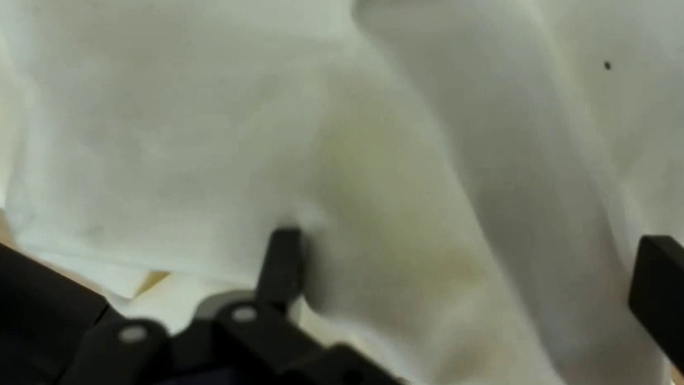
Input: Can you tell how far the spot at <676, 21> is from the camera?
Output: 16.2 centimetres
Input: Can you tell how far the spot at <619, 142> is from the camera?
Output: 17.9 centimetres
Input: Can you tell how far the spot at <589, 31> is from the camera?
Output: 16.8 centimetres
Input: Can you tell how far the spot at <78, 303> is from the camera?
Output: 221.3 centimetres
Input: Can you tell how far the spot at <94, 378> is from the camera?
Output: 9.5 centimetres
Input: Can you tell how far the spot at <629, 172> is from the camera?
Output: 18.2 centimetres
